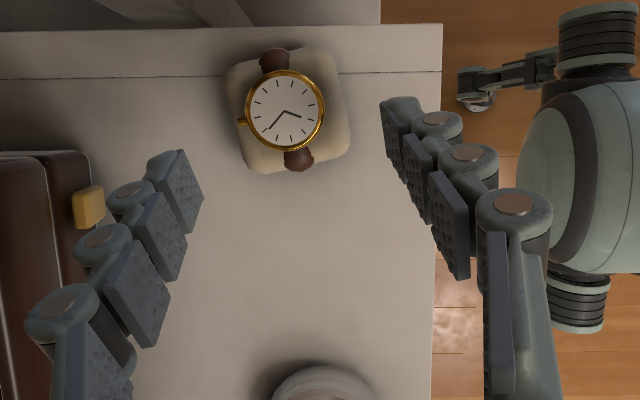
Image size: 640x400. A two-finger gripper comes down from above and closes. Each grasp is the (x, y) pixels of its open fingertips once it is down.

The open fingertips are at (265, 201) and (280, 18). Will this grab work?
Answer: Yes

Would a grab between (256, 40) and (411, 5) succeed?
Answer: No

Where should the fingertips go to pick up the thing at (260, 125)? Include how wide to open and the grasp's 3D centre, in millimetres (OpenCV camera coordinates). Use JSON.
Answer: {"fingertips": [[214, 126], [365, 95]], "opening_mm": 72, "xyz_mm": [-14, -41, 202]}

